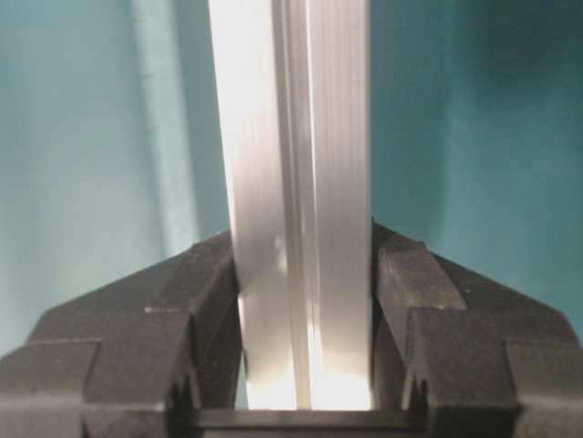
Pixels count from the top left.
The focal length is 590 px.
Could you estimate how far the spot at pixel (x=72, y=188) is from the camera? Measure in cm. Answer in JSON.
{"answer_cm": 24.4}
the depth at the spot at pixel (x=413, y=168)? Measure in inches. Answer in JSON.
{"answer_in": 9.1}
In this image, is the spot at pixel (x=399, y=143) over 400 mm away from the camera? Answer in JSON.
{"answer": false}
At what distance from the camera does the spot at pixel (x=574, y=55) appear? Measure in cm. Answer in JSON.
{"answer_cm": 21.6}
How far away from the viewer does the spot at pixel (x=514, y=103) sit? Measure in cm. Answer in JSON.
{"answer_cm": 22.3}
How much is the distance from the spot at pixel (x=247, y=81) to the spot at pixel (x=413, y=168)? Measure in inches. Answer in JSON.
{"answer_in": 5.1}
